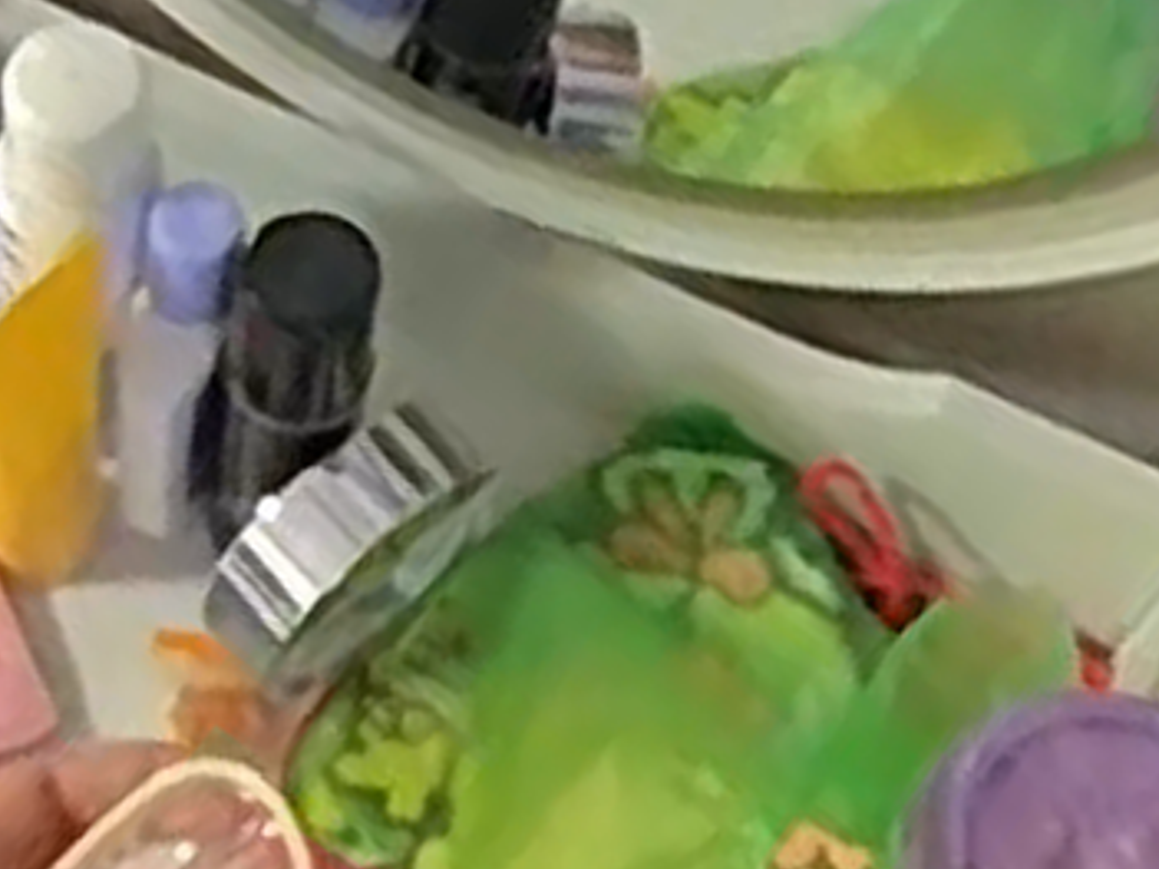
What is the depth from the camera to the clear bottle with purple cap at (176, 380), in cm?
67.1
